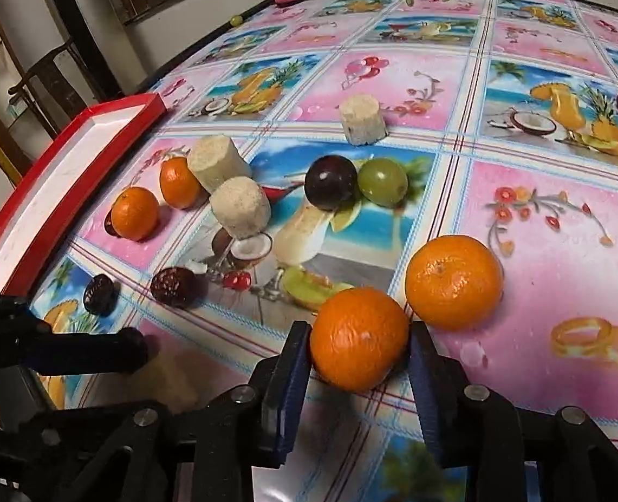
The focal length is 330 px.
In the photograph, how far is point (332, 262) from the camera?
6.27 inches

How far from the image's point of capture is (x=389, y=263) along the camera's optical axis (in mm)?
150

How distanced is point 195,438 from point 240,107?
289 mm

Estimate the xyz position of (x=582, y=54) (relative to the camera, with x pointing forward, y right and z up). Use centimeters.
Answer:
(21.6, 28.2, 21.4)

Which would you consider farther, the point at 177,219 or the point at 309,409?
the point at 177,219

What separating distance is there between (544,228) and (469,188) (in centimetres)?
4.6

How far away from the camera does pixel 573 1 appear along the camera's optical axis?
0.315 metres

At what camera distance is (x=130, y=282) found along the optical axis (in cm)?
19.5

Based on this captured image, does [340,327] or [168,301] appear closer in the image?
[340,327]

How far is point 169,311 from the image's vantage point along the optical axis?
0.171 m

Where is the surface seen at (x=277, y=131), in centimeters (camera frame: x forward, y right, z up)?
(24.4, -2.6, 9.1)

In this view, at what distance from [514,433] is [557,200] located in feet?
0.450

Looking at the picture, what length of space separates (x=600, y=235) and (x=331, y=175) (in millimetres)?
144

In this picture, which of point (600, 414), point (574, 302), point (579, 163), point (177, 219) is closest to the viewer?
point (600, 414)

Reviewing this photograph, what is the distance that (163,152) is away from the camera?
28.5 centimetres

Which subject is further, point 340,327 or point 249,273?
point 249,273

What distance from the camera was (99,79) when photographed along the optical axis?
57.11 inches

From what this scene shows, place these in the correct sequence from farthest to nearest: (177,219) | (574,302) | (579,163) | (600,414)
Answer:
(177,219) → (579,163) → (574,302) → (600,414)

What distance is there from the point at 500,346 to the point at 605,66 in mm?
330

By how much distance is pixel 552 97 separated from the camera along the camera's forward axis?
0.187 metres

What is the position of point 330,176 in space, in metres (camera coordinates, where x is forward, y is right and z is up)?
(0.165, 0.010, 0.037)

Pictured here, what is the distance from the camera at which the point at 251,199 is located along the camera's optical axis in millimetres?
173

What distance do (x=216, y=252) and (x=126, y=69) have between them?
2.116 meters
